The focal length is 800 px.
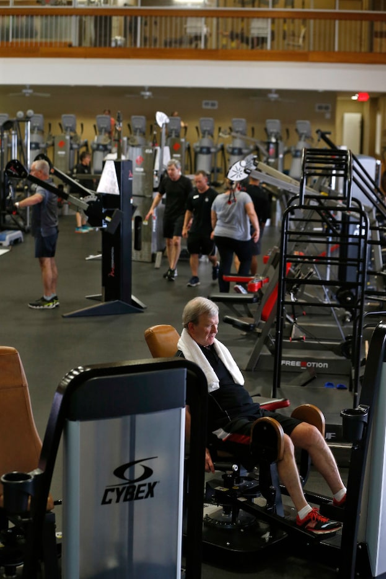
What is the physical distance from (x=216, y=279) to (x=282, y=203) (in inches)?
50.6

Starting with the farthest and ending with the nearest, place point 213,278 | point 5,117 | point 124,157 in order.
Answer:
point 5,117 → point 124,157 → point 213,278

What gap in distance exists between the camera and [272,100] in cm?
2025

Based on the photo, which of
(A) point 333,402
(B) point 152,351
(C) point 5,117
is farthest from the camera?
(C) point 5,117

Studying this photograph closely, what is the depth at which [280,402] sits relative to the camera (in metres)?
4.01

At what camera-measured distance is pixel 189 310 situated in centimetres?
358

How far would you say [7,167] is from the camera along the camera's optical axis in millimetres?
7367

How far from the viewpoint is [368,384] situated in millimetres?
2779

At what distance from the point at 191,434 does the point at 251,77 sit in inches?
657

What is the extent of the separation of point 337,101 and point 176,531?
22.0 meters

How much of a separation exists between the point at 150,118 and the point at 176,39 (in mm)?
3470

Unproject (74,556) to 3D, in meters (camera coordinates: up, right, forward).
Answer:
(-0.70, -0.31, 2.10)

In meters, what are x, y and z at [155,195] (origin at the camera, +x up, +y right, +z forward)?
(1.37, -0.54, 11.68)

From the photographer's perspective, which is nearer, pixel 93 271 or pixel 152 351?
pixel 152 351

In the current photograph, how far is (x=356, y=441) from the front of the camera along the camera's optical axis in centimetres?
274

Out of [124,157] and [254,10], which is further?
[254,10]

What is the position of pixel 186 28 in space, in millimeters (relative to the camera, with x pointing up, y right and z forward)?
(6054, -144, 18547)

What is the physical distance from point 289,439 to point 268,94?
17211mm

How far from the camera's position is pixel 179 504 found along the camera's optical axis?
2244mm

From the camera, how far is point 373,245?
8070mm

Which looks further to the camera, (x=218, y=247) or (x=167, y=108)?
(x=167, y=108)

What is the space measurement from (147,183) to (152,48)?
7.69 m

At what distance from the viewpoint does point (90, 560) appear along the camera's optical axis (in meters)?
2.13
